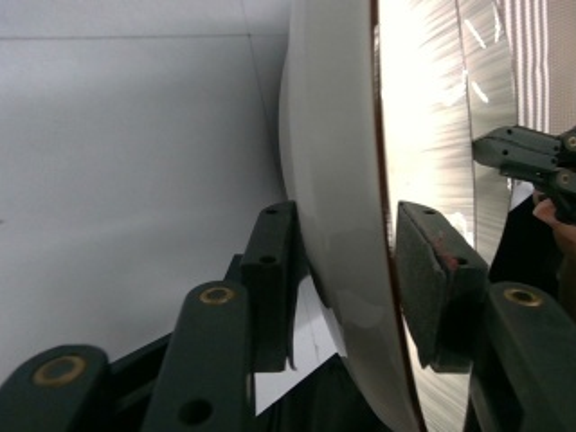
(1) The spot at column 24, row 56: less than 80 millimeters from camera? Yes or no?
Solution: No.
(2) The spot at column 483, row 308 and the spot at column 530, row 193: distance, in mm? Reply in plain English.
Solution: Taking depth into account, the spot at column 483, row 308 and the spot at column 530, row 193 are 357 millimeters apart.
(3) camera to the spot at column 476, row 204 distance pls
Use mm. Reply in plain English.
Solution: The distance from the camera to the spot at column 476, row 204 comes out to 233 millimeters.
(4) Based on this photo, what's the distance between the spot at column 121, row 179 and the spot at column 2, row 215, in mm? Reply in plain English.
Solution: Measured point to point, the spot at column 121, row 179 and the spot at column 2, row 215 are 33 millimeters apart.
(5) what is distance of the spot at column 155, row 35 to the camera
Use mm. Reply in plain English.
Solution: Relative to the camera, the spot at column 155, row 35 sits at a depth of 131 millimeters.
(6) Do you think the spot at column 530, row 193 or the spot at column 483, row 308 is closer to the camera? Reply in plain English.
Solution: Of the spot at column 483, row 308 and the spot at column 530, row 193, the one nearer the lens is the spot at column 483, row 308.
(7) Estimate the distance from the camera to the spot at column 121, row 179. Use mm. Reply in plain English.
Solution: The photo places the spot at column 121, row 179 at a depth of 128 millimeters.
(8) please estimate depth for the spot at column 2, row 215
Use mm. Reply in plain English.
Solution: The camera is separated from the spot at column 2, row 215 by 108 millimeters.
